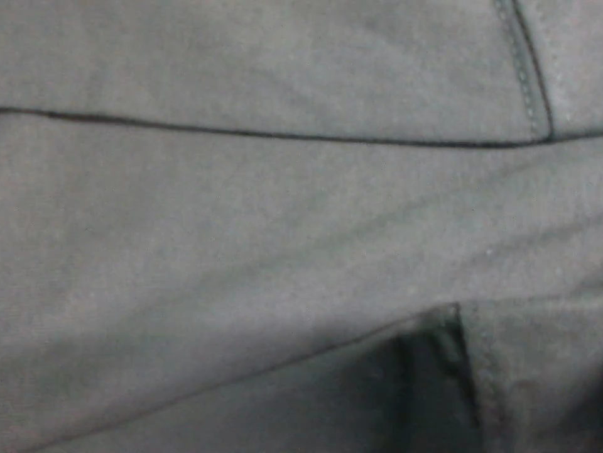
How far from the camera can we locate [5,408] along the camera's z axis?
0.376ft

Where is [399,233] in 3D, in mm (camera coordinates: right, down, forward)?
(20, 1, 118)

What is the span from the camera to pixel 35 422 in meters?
0.114

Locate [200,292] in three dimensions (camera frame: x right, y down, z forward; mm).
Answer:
(-20, 13, 115)

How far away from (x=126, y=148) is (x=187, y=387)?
5.0 cm

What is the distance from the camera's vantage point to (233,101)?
0.390ft

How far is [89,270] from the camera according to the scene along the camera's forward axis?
113mm

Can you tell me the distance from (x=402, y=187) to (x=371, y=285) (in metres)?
0.023

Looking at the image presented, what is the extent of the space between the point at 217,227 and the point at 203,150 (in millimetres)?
17

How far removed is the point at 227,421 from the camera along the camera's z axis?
11.3 cm

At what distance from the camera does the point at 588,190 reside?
11.7 centimetres

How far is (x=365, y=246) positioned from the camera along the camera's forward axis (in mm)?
118

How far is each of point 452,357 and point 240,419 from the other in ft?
0.142

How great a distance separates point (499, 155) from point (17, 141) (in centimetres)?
10.0

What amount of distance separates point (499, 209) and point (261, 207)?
0.163 feet

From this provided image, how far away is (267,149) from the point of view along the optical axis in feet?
0.396

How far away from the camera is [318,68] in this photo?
0.118 m

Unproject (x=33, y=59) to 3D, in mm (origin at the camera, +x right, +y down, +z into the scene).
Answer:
(-54, -34, 120)
